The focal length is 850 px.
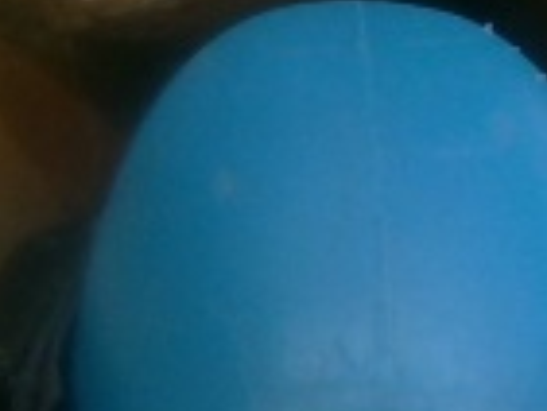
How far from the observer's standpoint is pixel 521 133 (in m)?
0.082

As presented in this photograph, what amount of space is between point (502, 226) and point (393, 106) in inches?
0.61

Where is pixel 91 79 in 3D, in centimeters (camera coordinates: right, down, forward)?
(-3.9, -2.7, 17.9)

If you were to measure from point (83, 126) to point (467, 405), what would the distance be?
11.8 centimetres

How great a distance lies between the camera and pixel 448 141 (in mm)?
80

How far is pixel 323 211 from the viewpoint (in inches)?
2.95

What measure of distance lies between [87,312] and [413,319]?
0.032 meters

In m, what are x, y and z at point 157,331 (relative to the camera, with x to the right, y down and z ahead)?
(-0.010, 0.011, 0.074)

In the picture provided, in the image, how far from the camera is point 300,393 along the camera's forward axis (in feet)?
0.222

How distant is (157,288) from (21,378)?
0.014 m

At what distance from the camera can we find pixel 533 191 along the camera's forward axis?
0.079m

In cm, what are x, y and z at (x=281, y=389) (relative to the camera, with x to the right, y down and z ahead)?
(0.1, 1.5, 6.8)

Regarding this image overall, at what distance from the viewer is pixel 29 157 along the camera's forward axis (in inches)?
5.26

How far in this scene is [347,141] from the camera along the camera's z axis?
79 millimetres

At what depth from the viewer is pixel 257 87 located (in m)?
0.083

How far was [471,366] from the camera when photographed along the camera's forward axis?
0.070 metres
